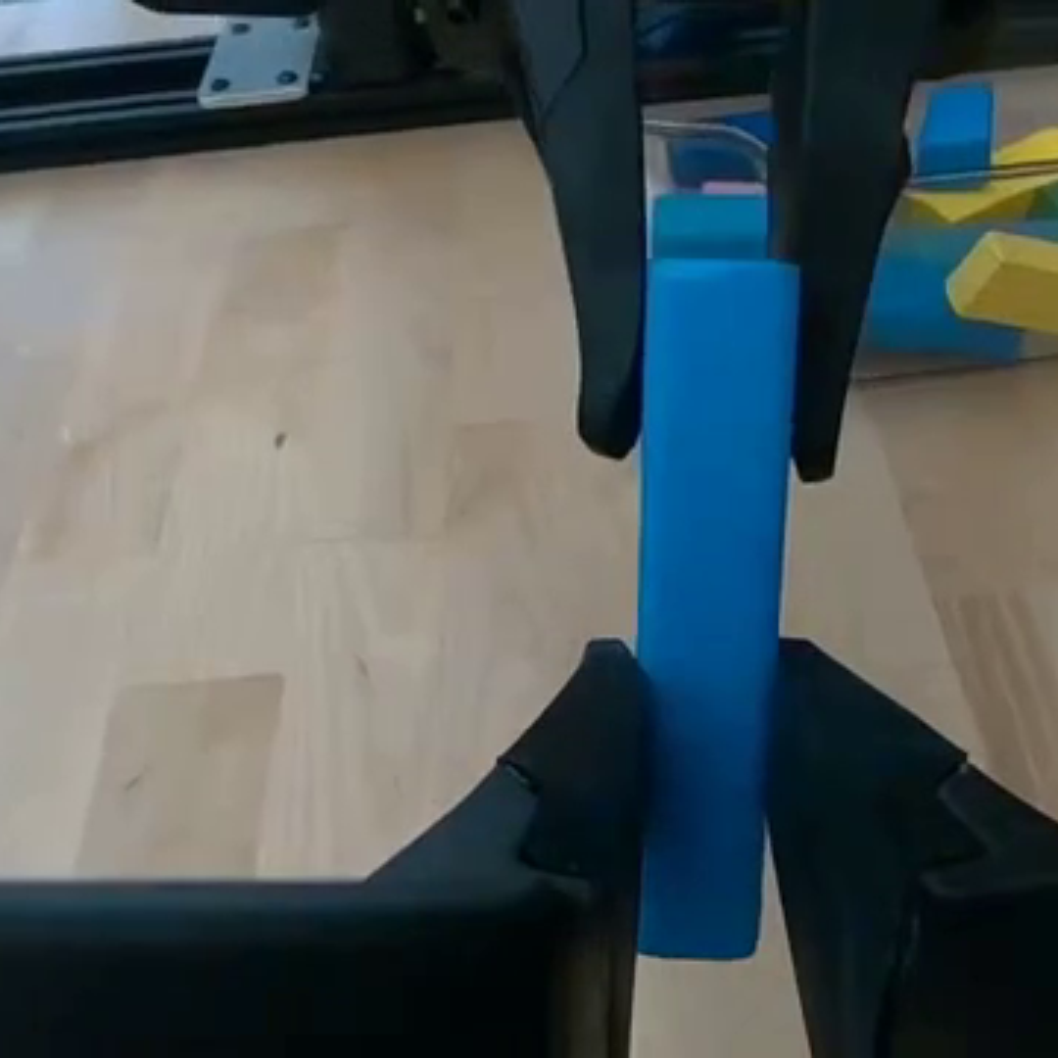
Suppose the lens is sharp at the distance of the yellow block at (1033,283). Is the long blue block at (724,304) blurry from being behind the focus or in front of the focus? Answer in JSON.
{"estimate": "in front of the focus"}
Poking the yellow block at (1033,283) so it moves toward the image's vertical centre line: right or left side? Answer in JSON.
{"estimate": "right"}
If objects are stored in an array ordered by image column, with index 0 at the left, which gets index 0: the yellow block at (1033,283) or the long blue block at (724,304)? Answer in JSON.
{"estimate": "the long blue block"}
